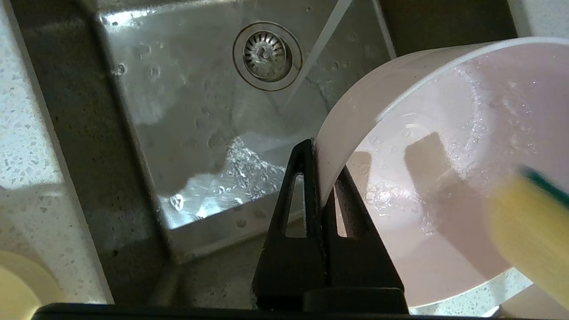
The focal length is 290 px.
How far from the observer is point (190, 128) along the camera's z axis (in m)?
0.448

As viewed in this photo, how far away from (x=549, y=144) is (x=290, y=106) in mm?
374

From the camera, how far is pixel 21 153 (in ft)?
0.668

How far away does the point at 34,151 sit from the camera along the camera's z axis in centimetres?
20.6

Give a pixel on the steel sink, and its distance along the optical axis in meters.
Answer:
[178, 133], 0.442 meters

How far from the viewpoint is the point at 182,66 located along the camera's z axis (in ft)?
1.473

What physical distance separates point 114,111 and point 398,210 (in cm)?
39.1

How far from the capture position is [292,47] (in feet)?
1.644

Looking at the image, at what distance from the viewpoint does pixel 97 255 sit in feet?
0.737

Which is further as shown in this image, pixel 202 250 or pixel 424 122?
pixel 202 250

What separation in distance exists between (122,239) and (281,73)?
346 mm

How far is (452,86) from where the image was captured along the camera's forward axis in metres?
0.155

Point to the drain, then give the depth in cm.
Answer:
(267, 56), 48.9 cm

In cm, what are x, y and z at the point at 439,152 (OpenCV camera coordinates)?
(9.8, -0.7, 18.2)

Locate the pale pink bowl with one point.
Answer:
(445,191)

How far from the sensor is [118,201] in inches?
12.17

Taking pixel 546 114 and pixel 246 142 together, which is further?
pixel 246 142

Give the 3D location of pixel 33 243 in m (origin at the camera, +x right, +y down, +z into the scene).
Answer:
(-0.177, 0.056, 0.202)

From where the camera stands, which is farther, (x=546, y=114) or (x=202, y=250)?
(x=202, y=250)

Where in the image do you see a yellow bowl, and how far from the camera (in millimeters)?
[18,284], 174 millimeters

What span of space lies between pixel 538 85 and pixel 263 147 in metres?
0.372
